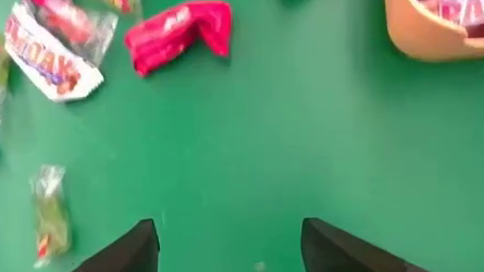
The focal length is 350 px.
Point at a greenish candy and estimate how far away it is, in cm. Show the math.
Pixel: (49, 214)
Endpoints: (51, 165), (52, 258)
Size in the image = sqrt((52 - 51)^2 + (258 - 165)^2) = 93 px
Actual size: about 6.7 cm
Depth = focal length * actual size / size in the image = 350 * 6.7 / 93 = 25.2 cm
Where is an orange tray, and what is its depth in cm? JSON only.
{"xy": [457, 29], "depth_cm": 15.2}
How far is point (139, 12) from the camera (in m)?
0.259
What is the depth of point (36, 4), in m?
0.271
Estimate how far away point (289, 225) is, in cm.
21.9
